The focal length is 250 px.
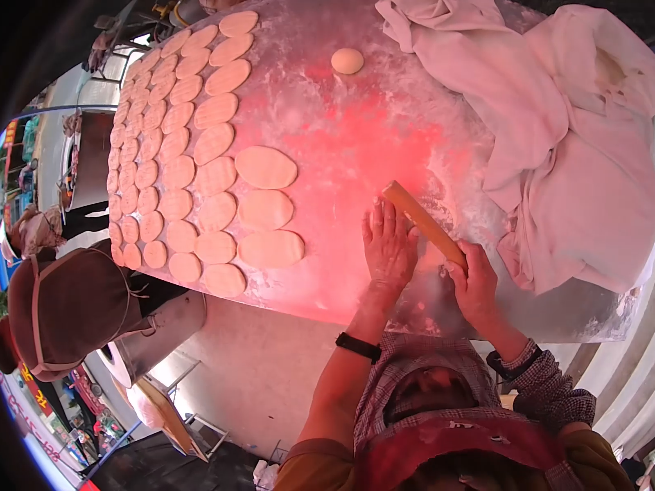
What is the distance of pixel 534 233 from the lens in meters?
0.314

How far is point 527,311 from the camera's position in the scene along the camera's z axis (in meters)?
0.369

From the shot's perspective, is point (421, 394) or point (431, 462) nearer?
point (431, 462)

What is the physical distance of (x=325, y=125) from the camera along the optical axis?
0.436 m

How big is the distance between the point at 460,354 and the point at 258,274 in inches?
20.46

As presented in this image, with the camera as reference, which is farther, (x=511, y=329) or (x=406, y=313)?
(x=406, y=313)

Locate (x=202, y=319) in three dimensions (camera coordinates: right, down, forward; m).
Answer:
(-1.052, 0.585, 1.833)

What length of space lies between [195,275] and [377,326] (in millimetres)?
493

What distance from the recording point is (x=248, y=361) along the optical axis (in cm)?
189.6

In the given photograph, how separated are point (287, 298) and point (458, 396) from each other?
0.404 m

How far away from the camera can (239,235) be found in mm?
534

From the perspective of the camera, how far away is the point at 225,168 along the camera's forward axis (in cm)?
51.2

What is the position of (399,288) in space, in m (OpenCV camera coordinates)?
(0.116, 0.070, 0.392)

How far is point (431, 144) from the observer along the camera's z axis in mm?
384

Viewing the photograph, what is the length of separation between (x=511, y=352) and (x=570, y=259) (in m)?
0.214

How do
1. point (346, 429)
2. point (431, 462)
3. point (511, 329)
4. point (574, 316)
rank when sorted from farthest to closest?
point (574, 316)
point (511, 329)
point (346, 429)
point (431, 462)

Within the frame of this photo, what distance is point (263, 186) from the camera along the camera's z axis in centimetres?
49.0

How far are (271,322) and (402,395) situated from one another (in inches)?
53.19

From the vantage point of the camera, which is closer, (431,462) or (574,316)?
(431,462)

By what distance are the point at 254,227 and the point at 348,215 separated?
0.201 metres

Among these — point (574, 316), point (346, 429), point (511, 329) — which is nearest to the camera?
point (346, 429)

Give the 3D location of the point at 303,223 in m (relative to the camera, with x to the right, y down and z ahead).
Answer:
(-0.046, -0.043, 0.481)

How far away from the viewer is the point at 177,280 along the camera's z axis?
25.08 inches
